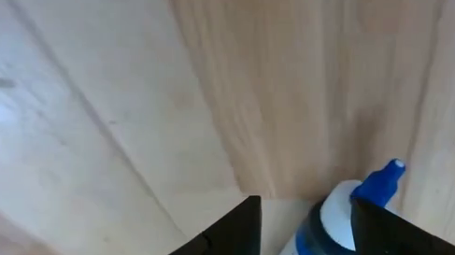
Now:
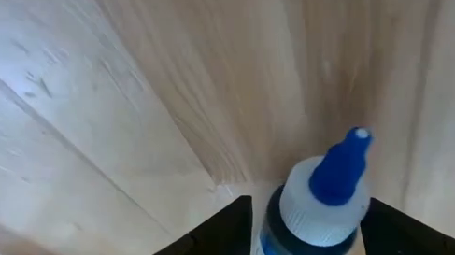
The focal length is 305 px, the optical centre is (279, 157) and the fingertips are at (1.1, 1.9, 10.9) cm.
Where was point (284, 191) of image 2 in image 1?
[324, 206]
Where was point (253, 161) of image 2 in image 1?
[280, 181]
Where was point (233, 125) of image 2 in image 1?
[271, 151]
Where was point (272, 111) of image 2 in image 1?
[304, 144]
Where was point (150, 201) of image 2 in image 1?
[182, 214]
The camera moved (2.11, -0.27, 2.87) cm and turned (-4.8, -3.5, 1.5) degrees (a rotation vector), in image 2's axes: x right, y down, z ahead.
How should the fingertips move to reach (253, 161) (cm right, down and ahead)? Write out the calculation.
In image 1: (280, 181)
Lens distortion: small
Without the rotation = (280, 181) rotated by (4.8, 3.5, -1.5) degrees = (299, 155)
Parallax in x = 299 - 253 = 46 px
Pixels from centre = 299 - 279 = 20 px
Depth = (focal length * move right - pixels from centre * move ahead) / parallax = (305 * 2.11 - 20 * 2.87) / 46 = (643.55 - 57.4) / 46 = 586.15 / 46 = 12.7 cm
Right of the camera = (x - centre x) * depth / focal length = (253 - 279) * 12.7 / 305 = -1.1 cm
Down from the camera = (y - centre y) * depth / focal length = (161 - 157) * 12.7 / 305 = 0.2 cm
From the fingertips = (right, down, depth) - fingertips = (-1.1, 0.2, 12.7) - (1.1, 1.9, 10.9) = (-2.2, -1.7, 1.8) cm
Between the fingers? no
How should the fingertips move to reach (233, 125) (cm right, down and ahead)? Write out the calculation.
In image 1: (271, 151)
Lens distortion: small
Without the rotation = (271, 151) rotated by (4.8, 3.5, -1.5) degrees = (289, 125)
Parallax in x = 289 - 233 = 56 px
Pixels from centre = 289 - 279 = 10 px
Depth = (focal length * move right - pixels from centre * move ahead) / parallax = (305 * 2.11 - 10 * 2.87) / 56 = (643.55 - 28.7) / 56 = 614.85 / 56 = 11.0 cm
Right of the camera = (x - centre x) * depth / focal length = (233 - 279) * 11.0 / 305 = -1.7 cm
Down from the camera = (y - centre y) * depth / focal length = (125 - 157) * 11.0 / 305 = -1.2 cm
From the fingertips = (right, down, depth) - fingertips = (-1.7, -1.2, 11.0) - (1.1, 1.9, 10.9) = (-2.8, -3.1, 0.1) cm
Between the fingers? no
